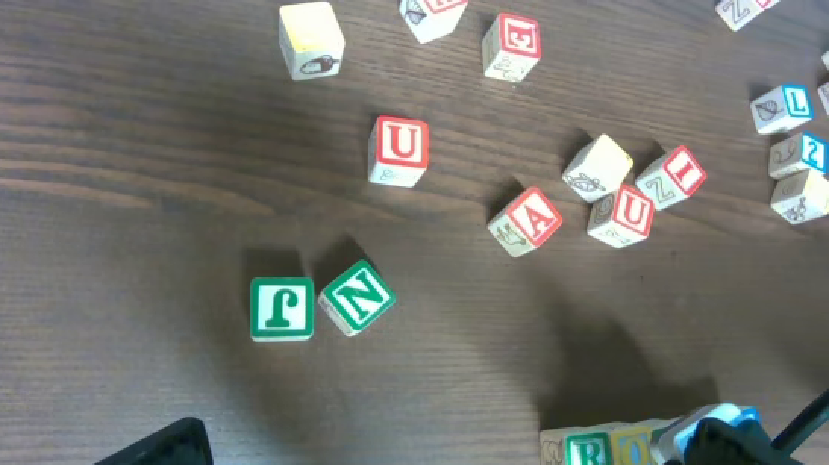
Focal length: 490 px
For the green block at (281, 296), the width is 3.1 centimetres.
Measured across, the red-lettered cube at (399, 144) comes to 3.4 centimetres.
